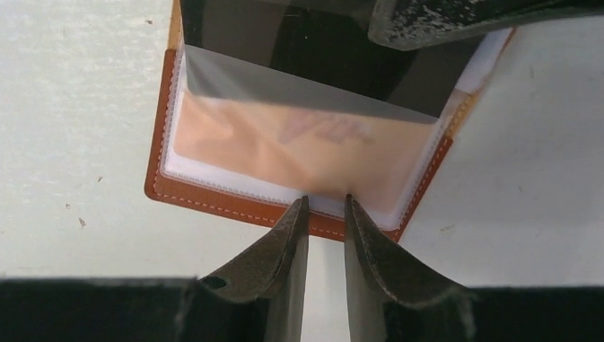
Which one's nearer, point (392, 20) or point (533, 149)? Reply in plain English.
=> Point (392, 20) is nearer the lens.
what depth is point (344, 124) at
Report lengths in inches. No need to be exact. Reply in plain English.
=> Roughly 5 inches from the viewpoint.
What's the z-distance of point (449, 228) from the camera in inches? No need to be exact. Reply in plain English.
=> Close to 6 inches.
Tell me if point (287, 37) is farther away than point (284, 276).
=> yes
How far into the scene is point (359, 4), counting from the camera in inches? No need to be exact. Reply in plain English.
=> 4 inches, roughly.
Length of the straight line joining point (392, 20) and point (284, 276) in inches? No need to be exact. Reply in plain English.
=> I'd say 3 inches.
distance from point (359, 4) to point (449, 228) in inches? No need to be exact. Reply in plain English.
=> Around 4 inches.
